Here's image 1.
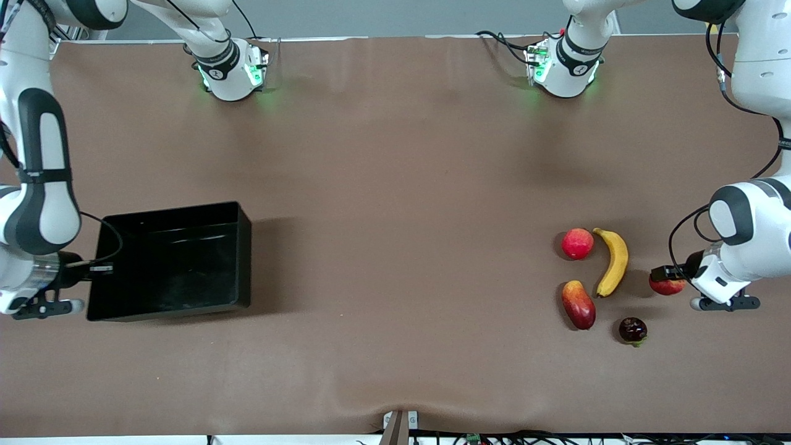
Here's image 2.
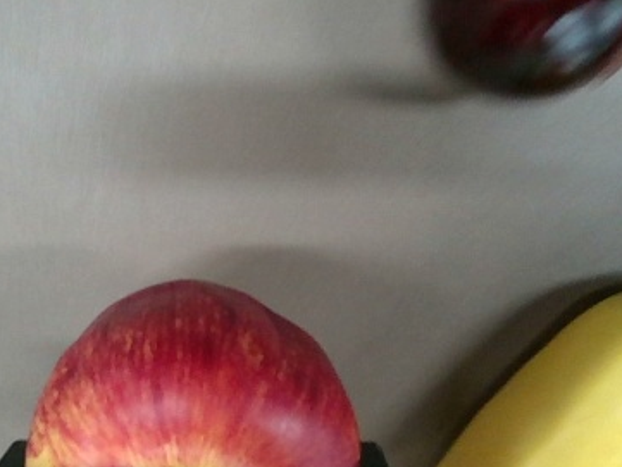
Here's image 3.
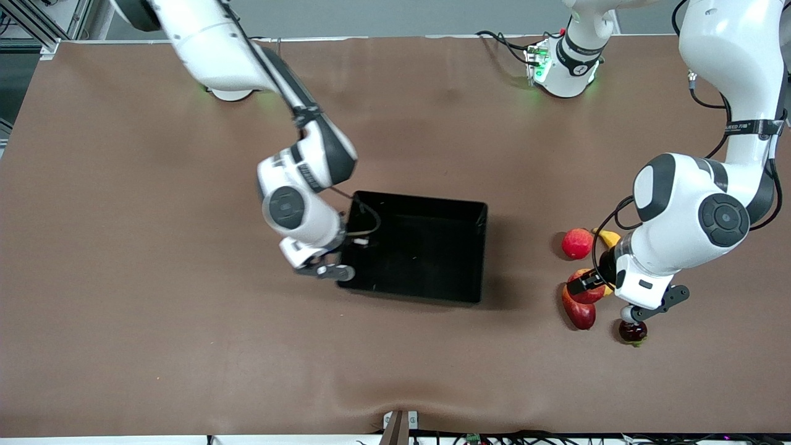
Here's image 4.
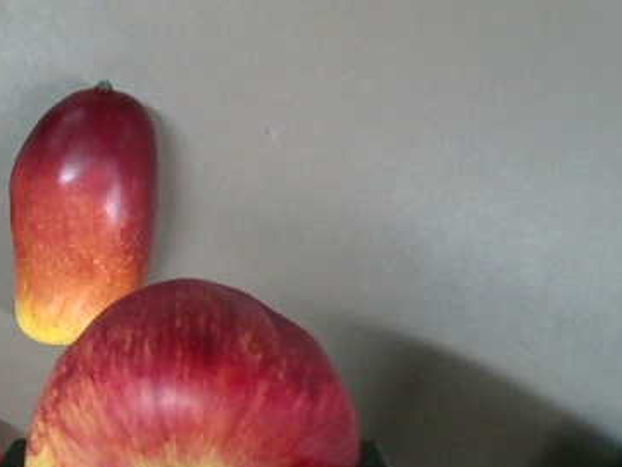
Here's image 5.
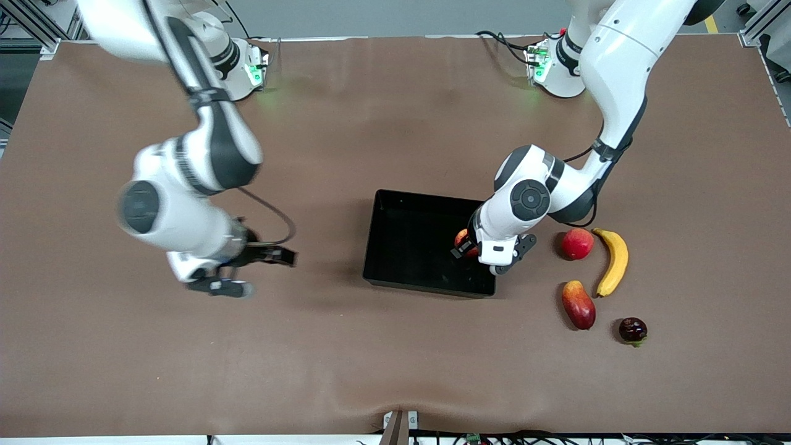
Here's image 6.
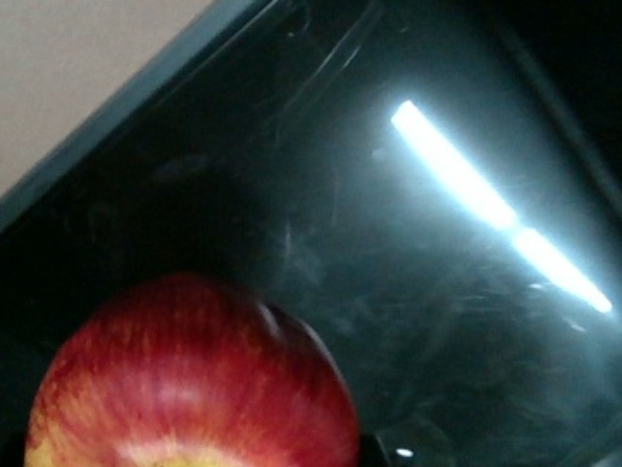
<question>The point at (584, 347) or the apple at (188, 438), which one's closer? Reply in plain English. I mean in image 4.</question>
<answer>Going with the apple at (188, 438).</answer>
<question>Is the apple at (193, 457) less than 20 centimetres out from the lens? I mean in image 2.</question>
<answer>Yes.</answer>
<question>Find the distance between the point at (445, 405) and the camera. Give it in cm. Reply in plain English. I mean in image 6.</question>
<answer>The depth is 23.3 centimetres.</answer>
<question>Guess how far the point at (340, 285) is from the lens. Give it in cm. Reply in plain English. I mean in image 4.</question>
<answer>About 36.2 centimetres from the camera.</answer>
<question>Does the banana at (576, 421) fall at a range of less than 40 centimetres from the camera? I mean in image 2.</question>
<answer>Yes.</answer>
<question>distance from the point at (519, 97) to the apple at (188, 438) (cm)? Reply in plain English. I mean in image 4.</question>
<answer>My estimate is 29.7 centimetres.</answer>
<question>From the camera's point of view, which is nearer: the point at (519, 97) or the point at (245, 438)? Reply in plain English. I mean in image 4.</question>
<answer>The nearer one is the point at (245, 438).</answer>
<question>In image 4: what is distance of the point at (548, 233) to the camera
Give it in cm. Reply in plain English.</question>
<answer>Roughly 38.3 centimetres from the viewpoint.</answer>
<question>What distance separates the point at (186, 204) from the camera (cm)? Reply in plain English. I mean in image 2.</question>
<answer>I'd estimate 21.0 centimetres.</answer>
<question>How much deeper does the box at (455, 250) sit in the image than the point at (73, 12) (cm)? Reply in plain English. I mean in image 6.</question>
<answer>3.5 centimetres more distance.</answer>
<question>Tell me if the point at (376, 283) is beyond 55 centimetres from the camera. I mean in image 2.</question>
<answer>No.</answer>
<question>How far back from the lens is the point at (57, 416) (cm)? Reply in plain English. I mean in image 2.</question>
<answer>Approximately 12.9 centimetres.</answer>
